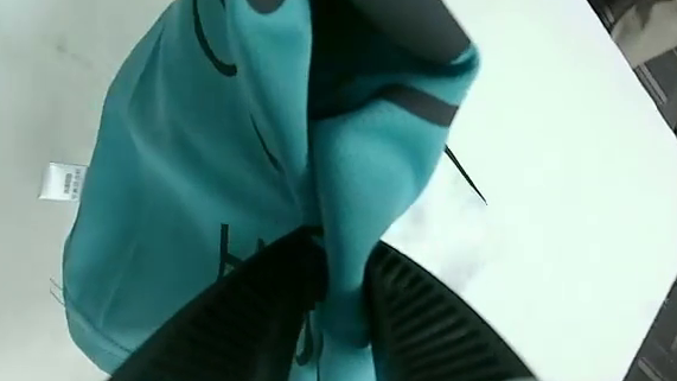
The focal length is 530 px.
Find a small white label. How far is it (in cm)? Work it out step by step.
Pixel: (62, 182)
Opposite edges: (60, 200), (65, 163)
Apparent size = √((65 − 60)² + (200 − 163)²) = 37 px
Physical size ≈ 1.8 cm
Depth = focal length × physical size ÷ apparent size = 530 × 1.8 ÷ 37 = 25.8 cm
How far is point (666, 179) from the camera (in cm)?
50.2
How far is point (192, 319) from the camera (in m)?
0.098
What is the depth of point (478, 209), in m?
0.375
